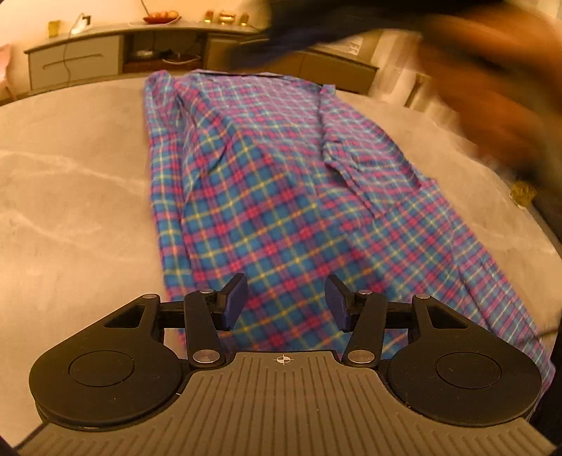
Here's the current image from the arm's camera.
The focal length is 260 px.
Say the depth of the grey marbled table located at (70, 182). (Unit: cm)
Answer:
approx. 16.6 cm
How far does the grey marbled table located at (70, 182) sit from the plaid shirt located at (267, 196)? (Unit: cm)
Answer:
approx. 17.5 cm
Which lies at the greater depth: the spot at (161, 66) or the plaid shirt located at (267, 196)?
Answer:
the spot at (161, 66)
